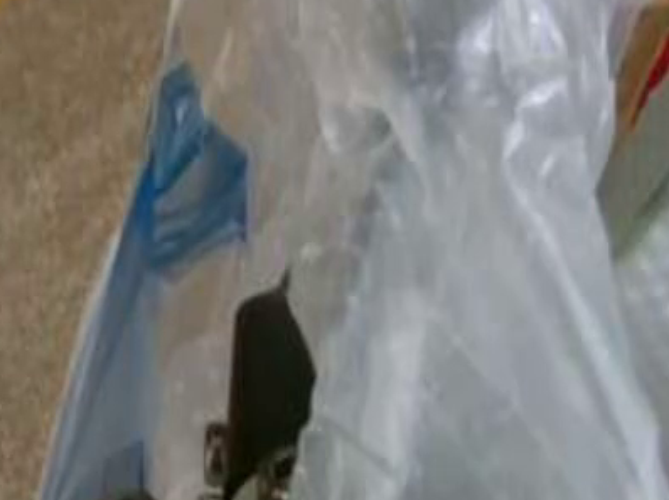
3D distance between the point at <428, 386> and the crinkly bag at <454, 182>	17 millimetres
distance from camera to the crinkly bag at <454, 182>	91 millimetres
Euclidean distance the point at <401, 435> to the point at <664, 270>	61 millimetres
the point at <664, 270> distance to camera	126 millimetres
